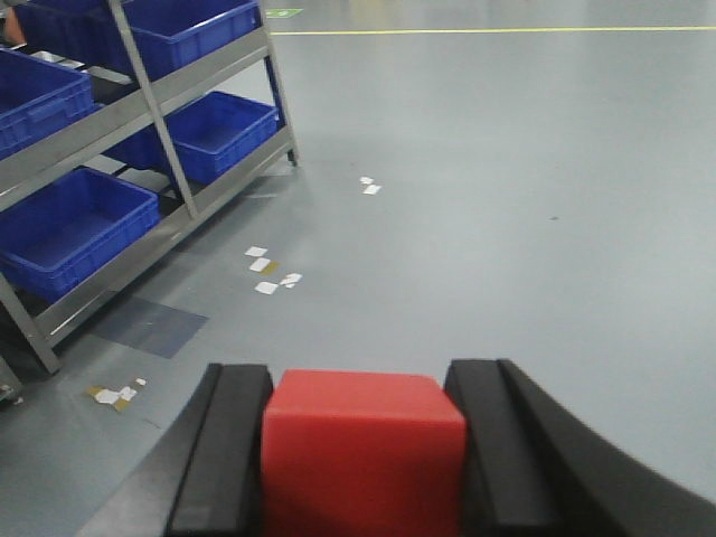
Operator: Estimate the camera's range to the spot at 18,441. (in metres) Number only.
Robot: 1.36
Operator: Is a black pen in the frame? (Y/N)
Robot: N
Operator: Kindly provide the distance between the red block at 364,453 and the spot at 140,471. (in metres) Number only.
Robot: 0.04
